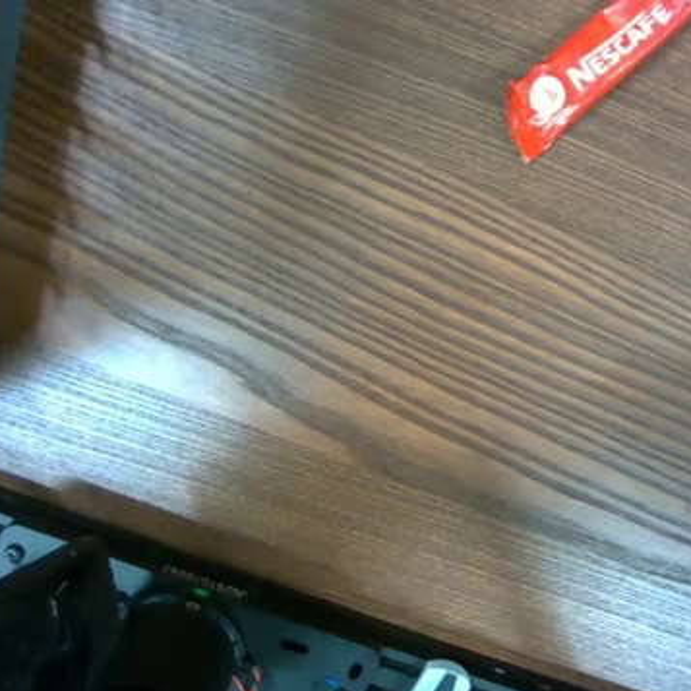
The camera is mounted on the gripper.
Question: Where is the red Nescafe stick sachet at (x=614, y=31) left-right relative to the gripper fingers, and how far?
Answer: 8.2 centimeters to the right

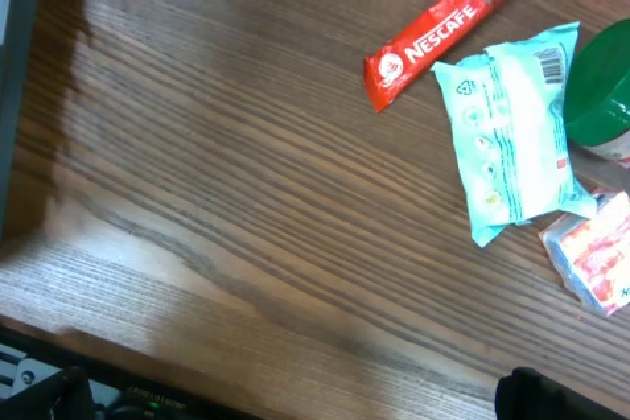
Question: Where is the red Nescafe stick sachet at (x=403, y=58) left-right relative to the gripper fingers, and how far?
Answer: 6.4 centimeters to the right

